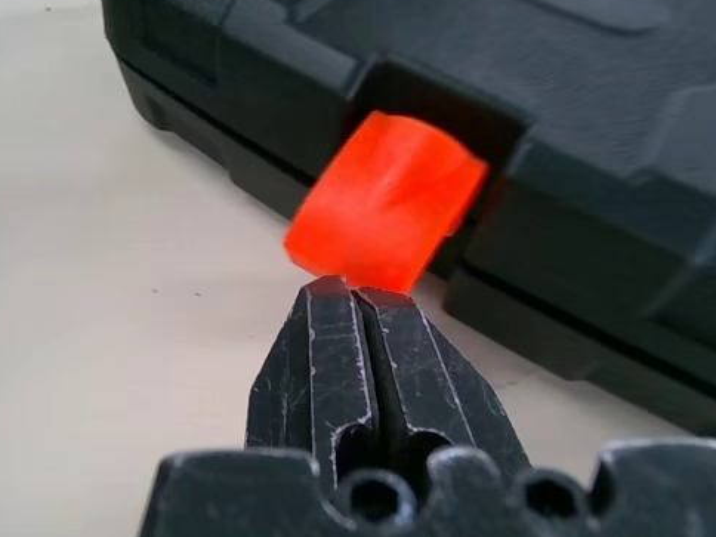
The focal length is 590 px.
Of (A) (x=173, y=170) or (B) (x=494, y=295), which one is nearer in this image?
(B) (x=494, y=295)

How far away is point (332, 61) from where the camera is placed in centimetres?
13.0

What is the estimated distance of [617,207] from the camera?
0.382ft

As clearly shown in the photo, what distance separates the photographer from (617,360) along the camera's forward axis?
14.0 centimetres

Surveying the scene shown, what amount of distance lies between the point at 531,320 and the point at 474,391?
81 mm

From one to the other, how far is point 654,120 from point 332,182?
0.07 metres

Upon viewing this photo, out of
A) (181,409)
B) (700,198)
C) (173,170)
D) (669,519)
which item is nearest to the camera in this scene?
(669,519)

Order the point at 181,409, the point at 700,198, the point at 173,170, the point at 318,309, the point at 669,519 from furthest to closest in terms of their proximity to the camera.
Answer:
the point at 173,170, the point at 181,409, the point at 700,198, the point at 318,309, the point at 669,519

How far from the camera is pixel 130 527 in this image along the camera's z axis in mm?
129

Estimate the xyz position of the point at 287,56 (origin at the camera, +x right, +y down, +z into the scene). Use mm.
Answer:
(-16, -48, 132)

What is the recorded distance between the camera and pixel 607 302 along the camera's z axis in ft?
0.43

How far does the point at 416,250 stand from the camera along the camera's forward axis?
0.385 ft

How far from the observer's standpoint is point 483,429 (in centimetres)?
6.4

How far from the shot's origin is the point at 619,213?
116 mm

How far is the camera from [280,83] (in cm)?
13.6

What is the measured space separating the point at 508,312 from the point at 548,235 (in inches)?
1.13

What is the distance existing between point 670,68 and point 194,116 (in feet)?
0.39

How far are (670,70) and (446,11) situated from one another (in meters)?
0.05

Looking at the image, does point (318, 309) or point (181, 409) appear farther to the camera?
point (181, 409)

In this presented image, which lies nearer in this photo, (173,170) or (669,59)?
(669,59)

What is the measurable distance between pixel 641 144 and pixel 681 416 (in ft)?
0.23

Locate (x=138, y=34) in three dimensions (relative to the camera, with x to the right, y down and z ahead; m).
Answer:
(-0.058, -0.063, 0.154)

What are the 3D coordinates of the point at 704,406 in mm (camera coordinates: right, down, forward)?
(78, 31, 137)
